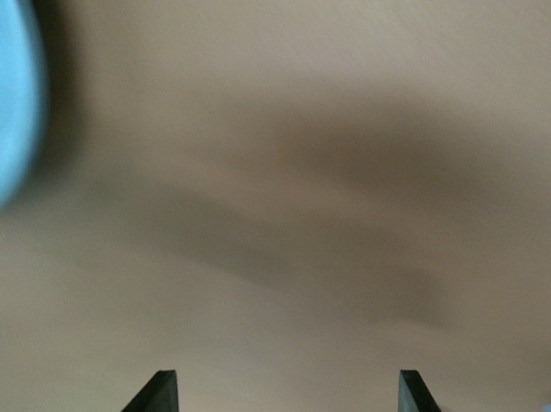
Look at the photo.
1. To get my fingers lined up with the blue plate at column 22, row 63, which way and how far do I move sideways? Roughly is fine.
Left by 11 cm
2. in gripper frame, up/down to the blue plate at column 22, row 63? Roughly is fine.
Up by 13 cm
